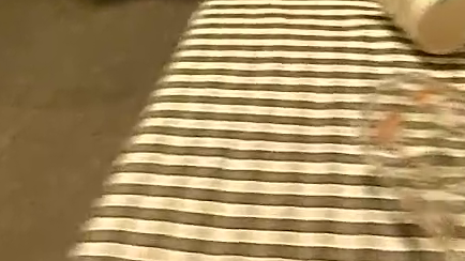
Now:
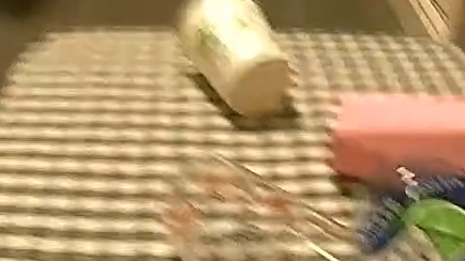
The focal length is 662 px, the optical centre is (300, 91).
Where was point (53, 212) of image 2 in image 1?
[239, 135]
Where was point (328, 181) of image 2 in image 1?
out of view
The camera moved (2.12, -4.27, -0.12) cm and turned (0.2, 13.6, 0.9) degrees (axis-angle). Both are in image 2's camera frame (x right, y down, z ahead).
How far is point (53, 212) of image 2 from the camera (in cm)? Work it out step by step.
In image 1: (239, 135)
Lens distortion: too large to triangulate
Depth by eye ≈ 36.2 cm
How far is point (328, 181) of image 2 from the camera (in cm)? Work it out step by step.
In image 1: out of view, so can't triangulate
Depth by eye ≈ 41.2 cm
